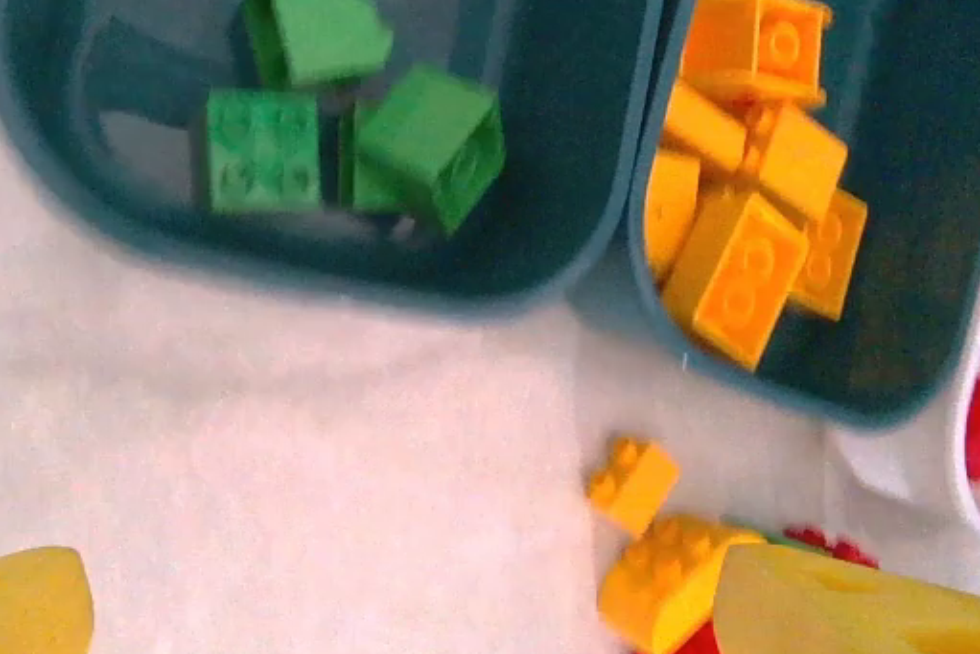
the small yellow brick near <630, 490> real width: 2.5 cm
camera-to-small yellow brick near <630, 490> distance: 28.0 cm
the larger yellow brick near <656, 601> depth (from camera): 27.2 cm
measured depth of the green lego near <315, 29>: 20.7 cm
